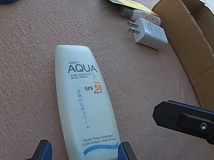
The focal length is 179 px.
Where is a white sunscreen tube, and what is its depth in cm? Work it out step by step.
Location: (84, 114)
Edges: (61, 127), (114, 115)
Apparent span = sqrt((114 - 61)**2 + (127 - 115)**2) = 54 px
Actual span ~ 4.5 cm
Depth = focal length * actual span / apparent span = 179 * 4.5 / 54 = 14.9 cm
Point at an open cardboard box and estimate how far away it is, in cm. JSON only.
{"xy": [208, 53], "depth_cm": 21.1}
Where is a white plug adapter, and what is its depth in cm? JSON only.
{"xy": [150, 33], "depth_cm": 22.2}
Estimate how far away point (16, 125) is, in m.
0.141
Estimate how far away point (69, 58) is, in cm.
15.8
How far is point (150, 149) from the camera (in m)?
0.183
